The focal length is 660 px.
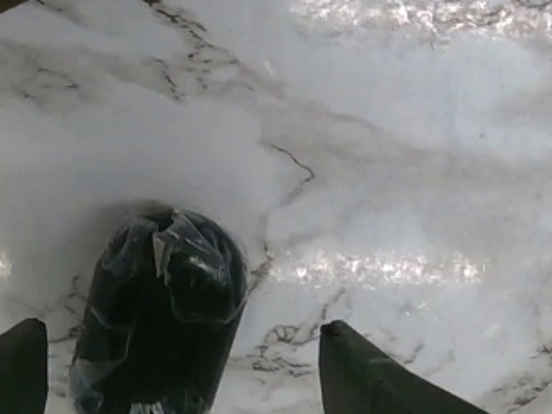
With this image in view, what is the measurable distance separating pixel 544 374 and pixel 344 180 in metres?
0.095

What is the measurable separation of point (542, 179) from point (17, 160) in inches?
5.74

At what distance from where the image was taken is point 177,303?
0.156 metres

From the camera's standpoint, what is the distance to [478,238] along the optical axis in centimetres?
19.7

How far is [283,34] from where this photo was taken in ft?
0.562

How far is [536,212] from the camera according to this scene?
0.199 metres

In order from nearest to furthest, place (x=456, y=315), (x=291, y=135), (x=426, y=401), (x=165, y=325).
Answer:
(x=426, y=401) → (x=165, y=325) → (x=291, y=135) → (x=456, y=315)

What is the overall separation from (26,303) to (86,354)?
2.8 cm

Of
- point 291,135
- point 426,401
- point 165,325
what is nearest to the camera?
point 426,401

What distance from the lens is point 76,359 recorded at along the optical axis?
0.530 feet

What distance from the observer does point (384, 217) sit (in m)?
0.190

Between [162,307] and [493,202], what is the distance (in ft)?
0.331

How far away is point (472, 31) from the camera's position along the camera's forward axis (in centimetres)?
18.2

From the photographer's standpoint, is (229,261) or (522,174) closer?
(229,261)

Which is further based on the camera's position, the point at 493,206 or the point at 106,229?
the point at 493,206

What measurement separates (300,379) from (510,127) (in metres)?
0.094

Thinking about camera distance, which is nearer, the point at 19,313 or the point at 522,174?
the point at 19,313

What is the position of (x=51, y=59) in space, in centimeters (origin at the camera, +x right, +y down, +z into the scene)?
(-5.6, -3.6, 16.0)

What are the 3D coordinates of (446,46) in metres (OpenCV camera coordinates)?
(0.044, -0.042, 0.181)

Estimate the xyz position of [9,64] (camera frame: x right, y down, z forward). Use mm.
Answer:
(-66, -35, 159)

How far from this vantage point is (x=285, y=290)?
18.9 centimetres

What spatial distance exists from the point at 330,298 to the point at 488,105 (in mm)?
69

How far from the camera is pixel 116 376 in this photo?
0.157m
